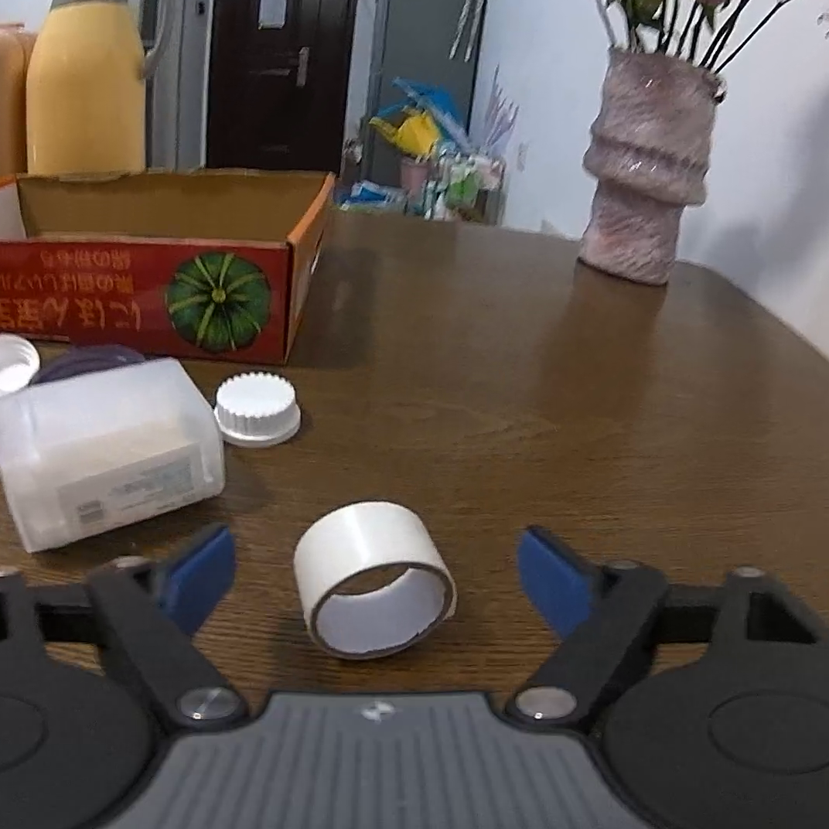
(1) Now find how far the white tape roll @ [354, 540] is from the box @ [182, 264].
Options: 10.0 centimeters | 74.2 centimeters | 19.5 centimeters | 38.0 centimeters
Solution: 19.5 centimeters
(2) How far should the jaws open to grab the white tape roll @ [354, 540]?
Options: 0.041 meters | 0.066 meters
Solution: 0.041 meters
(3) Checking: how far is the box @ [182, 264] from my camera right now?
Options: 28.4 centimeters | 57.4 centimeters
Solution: 28.4 centimeters
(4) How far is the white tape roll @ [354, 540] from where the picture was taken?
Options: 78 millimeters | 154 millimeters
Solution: 154 millimeters
